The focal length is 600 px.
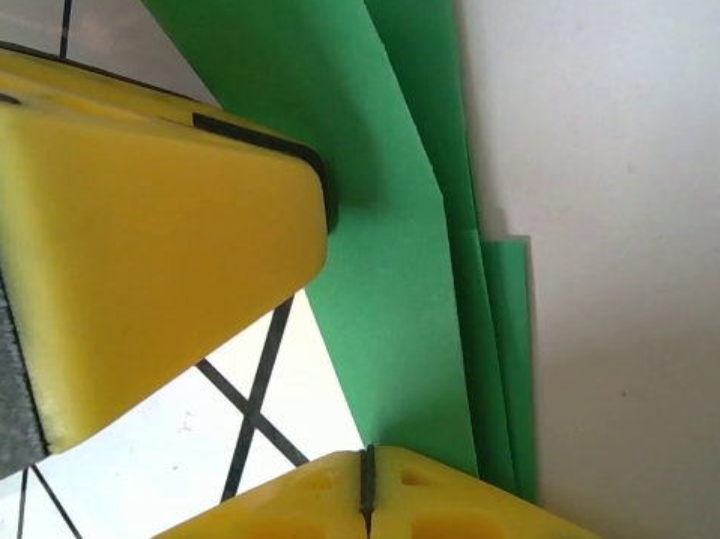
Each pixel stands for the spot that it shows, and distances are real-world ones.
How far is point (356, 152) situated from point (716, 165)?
47mm

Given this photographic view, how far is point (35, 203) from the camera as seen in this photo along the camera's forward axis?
0.053 m

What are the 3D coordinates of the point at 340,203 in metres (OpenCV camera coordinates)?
(-0.003, -0.010, 0.093)

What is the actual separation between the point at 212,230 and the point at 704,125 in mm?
56

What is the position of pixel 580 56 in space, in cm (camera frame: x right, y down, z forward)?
(2.7, -2.6, 7.3)

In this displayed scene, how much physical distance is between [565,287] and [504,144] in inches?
0.82

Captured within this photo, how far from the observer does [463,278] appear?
8.4 centimetres

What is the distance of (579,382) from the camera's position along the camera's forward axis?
7.9 centimetres

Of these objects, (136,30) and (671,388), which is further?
(136,30)

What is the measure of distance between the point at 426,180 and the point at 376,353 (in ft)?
0.095

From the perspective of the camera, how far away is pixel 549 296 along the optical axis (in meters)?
0.080

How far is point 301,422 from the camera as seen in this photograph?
11.6 centimetres

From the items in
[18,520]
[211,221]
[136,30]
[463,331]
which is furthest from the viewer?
[18,520]

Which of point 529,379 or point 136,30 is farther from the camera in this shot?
point 136,30

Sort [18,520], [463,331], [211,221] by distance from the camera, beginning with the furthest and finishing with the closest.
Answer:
[18,520] > [463,331] > [211,221]

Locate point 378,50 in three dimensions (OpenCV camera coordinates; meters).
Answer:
(0.003, -0.031, 0.084)

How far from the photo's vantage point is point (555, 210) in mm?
77

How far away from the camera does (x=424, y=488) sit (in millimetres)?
77

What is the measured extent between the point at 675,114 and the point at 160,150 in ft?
0.186

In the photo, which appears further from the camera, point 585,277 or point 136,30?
point 136,30

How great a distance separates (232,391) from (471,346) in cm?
6.3

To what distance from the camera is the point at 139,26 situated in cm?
13.3

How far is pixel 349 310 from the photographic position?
9.6 centimetres
